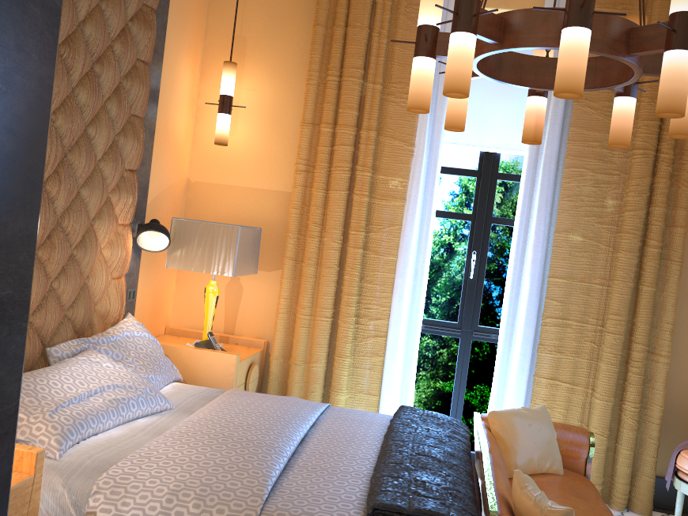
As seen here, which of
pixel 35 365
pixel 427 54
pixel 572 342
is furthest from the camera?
pixel 572 342

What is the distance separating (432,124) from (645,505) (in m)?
2.65

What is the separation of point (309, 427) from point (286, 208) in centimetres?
188

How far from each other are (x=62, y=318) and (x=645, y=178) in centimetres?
330

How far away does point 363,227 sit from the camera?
440 cm

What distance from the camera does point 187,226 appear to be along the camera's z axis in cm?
408

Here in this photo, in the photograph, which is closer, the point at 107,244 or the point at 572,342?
the point at 107,244

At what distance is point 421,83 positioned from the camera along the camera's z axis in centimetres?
263

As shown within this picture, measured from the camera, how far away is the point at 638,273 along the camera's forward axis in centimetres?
423

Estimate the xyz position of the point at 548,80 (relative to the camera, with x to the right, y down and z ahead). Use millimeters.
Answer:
(838, -726, 2871)

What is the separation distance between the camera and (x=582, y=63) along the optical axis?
2.09 meters

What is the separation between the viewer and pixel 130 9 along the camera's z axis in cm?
355

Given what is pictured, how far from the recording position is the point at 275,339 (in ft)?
14.8

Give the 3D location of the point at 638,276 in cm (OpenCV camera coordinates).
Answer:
(178, 11, 422)

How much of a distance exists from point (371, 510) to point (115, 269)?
2.13 metres

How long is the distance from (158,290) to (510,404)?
2348mm

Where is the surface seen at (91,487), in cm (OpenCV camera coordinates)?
(-84, 76, 233)

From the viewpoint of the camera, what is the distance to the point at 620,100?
9.36 feet

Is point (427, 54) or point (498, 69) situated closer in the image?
point (427, 54)

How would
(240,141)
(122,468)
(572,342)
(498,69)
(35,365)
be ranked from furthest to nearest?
(240,141), (572,342), (35,365), (498,69), (122,468)

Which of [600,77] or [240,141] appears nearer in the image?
[600,77]

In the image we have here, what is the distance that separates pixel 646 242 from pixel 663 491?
5.15 ft

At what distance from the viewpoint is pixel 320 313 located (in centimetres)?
443
